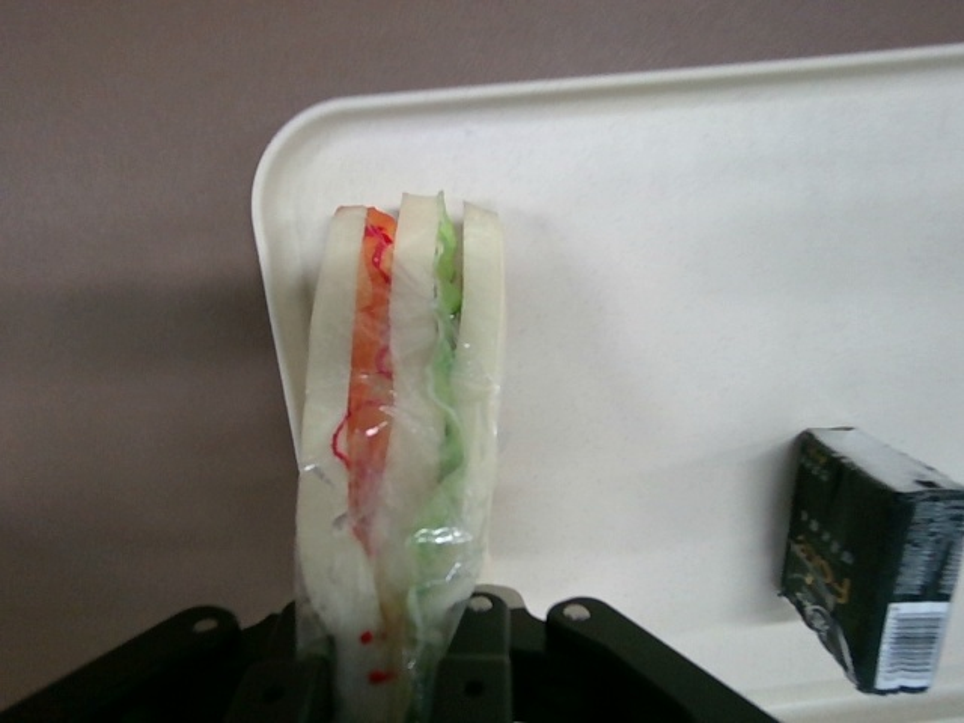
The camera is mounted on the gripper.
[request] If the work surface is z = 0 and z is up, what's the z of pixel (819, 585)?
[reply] ~2.7 centimeters
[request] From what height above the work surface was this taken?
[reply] ~20.8 centimeters
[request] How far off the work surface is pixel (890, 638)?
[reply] ~5.6 centimeters
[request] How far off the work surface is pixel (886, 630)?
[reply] ~5.6 centimeters
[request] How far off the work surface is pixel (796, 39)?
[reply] ~0.0 centimeters
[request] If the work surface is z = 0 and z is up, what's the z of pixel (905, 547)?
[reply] ~5.5 centimeters
